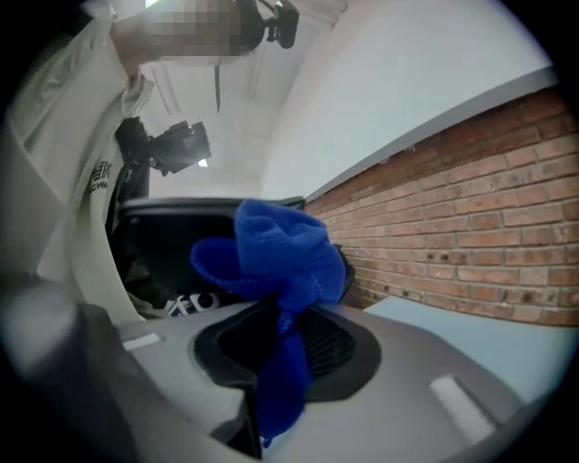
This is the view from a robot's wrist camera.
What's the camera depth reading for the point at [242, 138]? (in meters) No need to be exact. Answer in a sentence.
The range from the camera to the point at [242, 138] is 2.2 m.
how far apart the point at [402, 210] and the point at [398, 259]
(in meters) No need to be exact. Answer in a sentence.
A string stretched from the point at [402, 210] to the point at [398, 259] would measure 0.2 m.
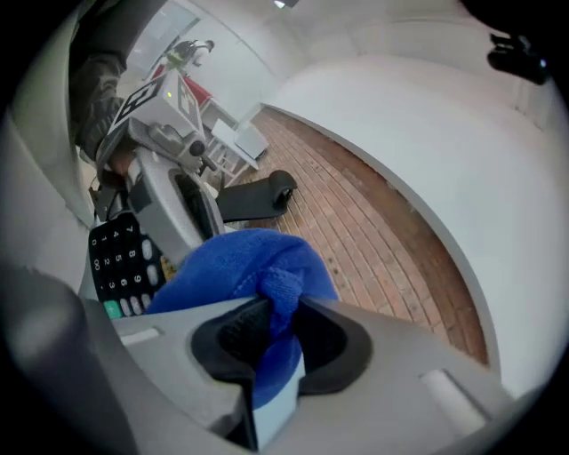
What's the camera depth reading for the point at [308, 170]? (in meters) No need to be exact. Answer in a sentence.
The range from the camera to the point at [308, 170] is 0.9 m.
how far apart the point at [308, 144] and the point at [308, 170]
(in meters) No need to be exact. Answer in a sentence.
A string stretched from the point at [308, 144] to the point at [308, 170] would measure 0.3 m.
